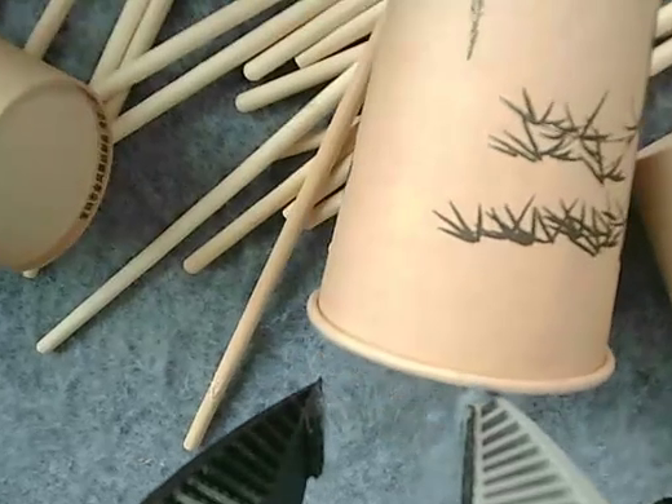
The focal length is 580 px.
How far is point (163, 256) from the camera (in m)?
0.198
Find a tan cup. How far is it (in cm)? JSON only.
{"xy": [20, 145], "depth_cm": 14.0}
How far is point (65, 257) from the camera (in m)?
0.205
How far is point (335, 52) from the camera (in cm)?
16.9
